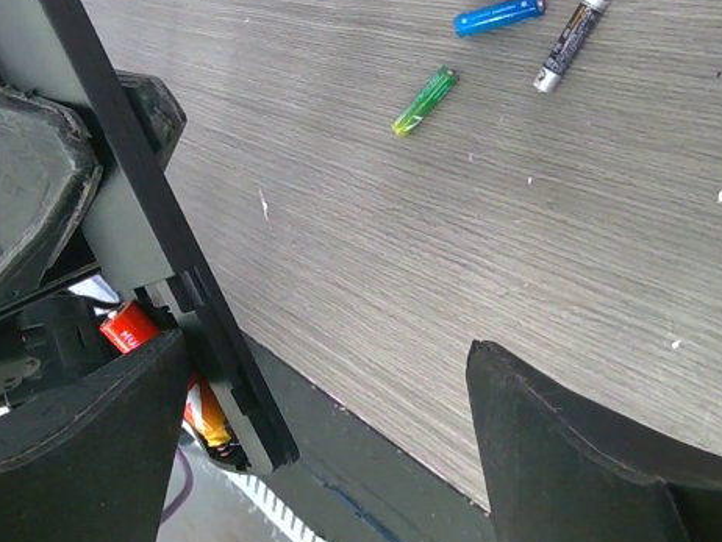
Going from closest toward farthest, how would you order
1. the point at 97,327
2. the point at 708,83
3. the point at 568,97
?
the point at 708,83, the point at 568,97, the point at 97,327

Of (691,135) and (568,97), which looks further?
(568,97)

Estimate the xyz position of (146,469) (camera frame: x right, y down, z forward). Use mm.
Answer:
(-42, 38, 116)

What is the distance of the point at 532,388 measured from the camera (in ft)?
0.35

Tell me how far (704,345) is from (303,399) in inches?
9.85

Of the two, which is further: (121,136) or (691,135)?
(691,135)

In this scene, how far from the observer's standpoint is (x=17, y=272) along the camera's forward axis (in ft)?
0.51

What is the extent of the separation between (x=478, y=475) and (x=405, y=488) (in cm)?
5.4

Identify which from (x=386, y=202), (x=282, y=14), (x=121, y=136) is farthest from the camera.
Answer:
(x=282, y=14)

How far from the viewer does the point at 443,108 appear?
314 millimetres

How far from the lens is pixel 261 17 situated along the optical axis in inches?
15.76

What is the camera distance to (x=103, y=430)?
9.5 centimetres

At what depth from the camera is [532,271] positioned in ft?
0.96

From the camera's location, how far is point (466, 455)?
33.1cm

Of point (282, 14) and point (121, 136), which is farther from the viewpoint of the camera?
point (282, 14)

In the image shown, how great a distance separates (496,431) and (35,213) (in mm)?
117

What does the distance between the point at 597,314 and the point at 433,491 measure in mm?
145

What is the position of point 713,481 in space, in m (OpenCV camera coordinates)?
(0.037, 0.022, 0.064)

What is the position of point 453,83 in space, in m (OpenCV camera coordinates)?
(0.046, -0.093, 0.305)

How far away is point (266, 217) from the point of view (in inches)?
16.60

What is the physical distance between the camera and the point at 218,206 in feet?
1.51

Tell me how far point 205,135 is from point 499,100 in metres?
0.25

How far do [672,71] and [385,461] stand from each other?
25.7 centimetres
